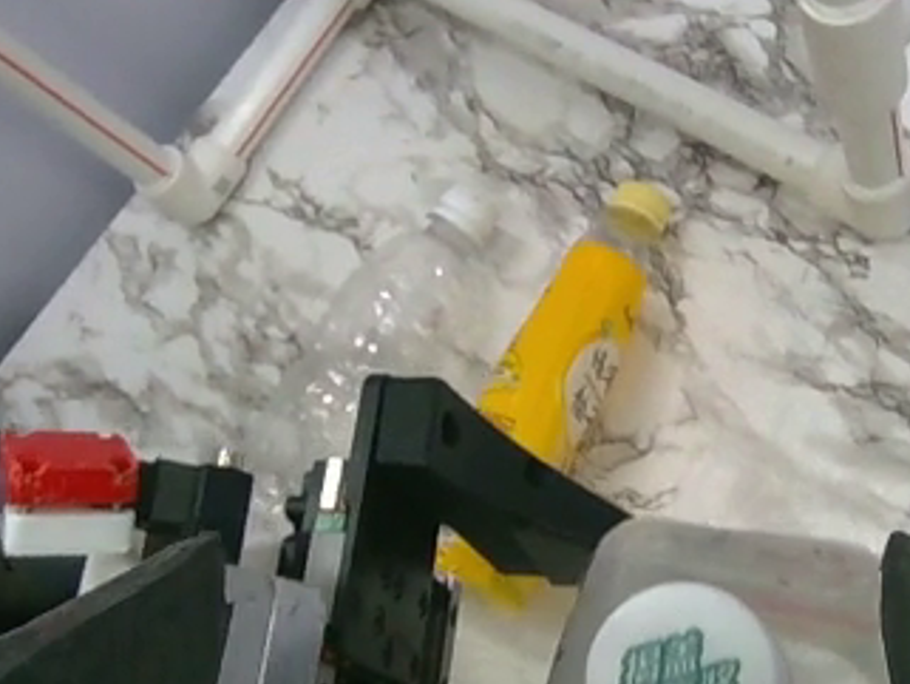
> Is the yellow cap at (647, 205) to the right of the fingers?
yes
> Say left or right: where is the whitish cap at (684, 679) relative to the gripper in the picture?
right
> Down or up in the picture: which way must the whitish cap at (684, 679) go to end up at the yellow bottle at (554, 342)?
up
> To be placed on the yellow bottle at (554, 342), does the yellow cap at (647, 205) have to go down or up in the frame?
down
